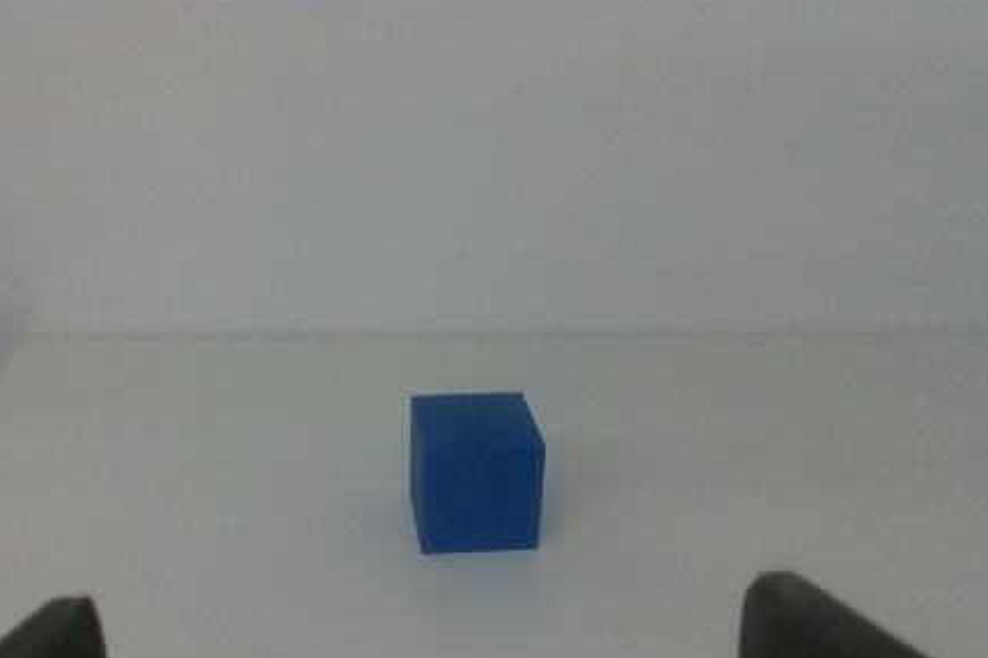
Query: Please work out how wide the blue cube is.
Result: It's about 2.1 inches across.
Query: please estimate depth for the blue cube
Result: That's 16.4 inches.
